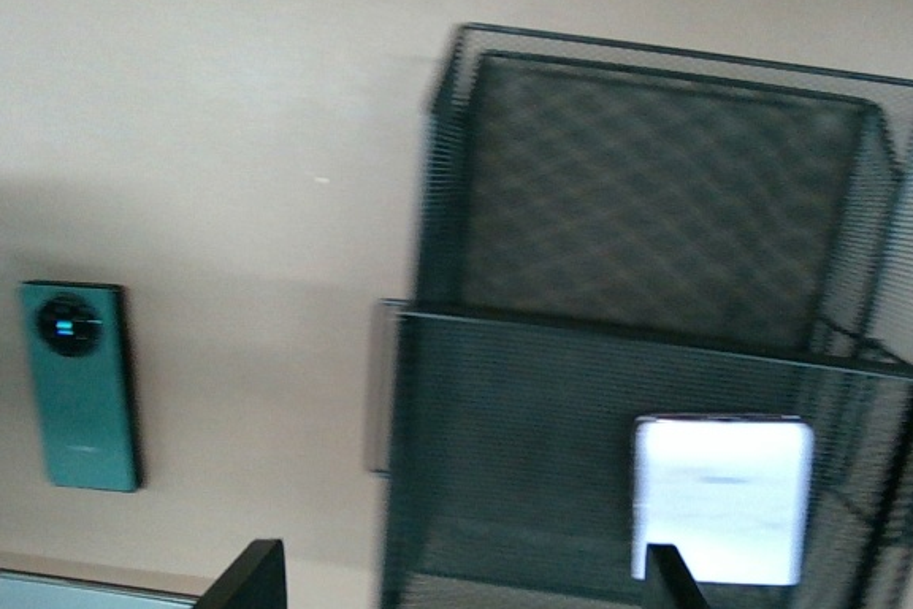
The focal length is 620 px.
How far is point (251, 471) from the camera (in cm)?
45.6
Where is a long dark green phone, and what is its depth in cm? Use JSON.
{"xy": [75, 321], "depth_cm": 42.6}
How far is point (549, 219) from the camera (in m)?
0.399
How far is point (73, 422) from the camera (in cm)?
44.6
